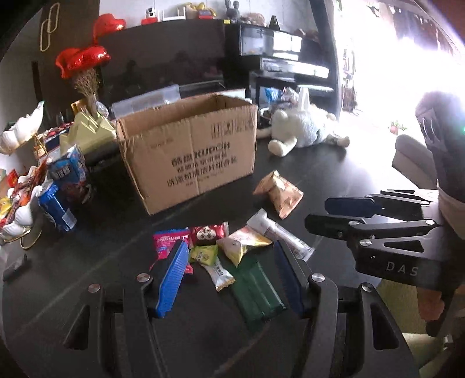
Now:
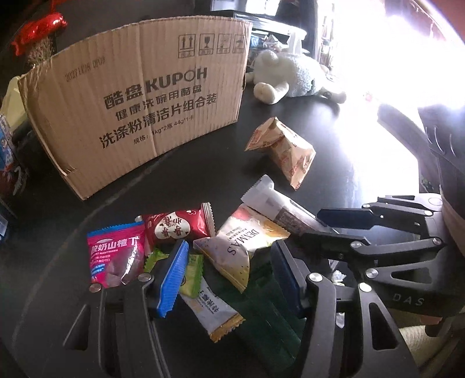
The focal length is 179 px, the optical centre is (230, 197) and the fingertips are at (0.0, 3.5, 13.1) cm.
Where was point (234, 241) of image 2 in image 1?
[235, 239]
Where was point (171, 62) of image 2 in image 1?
[208, 140]
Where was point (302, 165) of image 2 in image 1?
[289, 202]
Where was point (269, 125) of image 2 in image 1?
[269, 177]
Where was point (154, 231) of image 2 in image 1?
[196, 235]
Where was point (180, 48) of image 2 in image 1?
[212, 132]
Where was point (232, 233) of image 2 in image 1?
[235, 236]
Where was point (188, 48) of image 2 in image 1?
[217, 131]
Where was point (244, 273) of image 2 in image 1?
[238, 255]
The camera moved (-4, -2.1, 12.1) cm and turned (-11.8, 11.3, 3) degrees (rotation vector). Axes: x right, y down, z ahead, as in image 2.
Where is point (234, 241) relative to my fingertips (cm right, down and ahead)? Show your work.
In image 1: (235, 239)
Lens distortion: small
Corrected for the turn = (235, 239) rotated by (11.8, -11.3, -3) degrees = (201, 202)
Parallax in y = 202 - 241 = -39 px
Pixels from centre = 202 - 197 = 5 px
Depth = (focal length * move down - pixels from centre * move ahead) / parallax = (179 * (-2.1) - 5 * 12.1) / (-39) = (-375.9 - 60.5) / (-39) = -436.4 / (-39) = 11.2 cm
Right of the camera = (x - centre x) * depth / focal length = (234 - 230) * 11.2 / 179 = 0.3 cm
Down from the camera = (y - centre y) * depth / focal length = (241 - 197) * 11.2 / 179 = 2.8 cm
Offset = (right, down, depth) - fingertips = (0.3, 2.8, 11.2) - (0.0, 3.5, 13.1) = (0.3, -0.7, -1.9) cm
Between the fingers? maybe
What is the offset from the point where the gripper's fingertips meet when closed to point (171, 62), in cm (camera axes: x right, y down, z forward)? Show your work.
In image 1: (208, 140)
Lens distortion: too large to triangulate
Depth ≈ 11.9 cm
Right of the camera ≈ -5.2 cm
Down from the camera ≈ -12.1 cm
Offset = (right, down, depth) - fingertips = (-5.2, -12.1, 11.9) - (0.0, 3.5, 13.1) = (-5.2, -15.6, -1.2) cm
Between the fingers? no
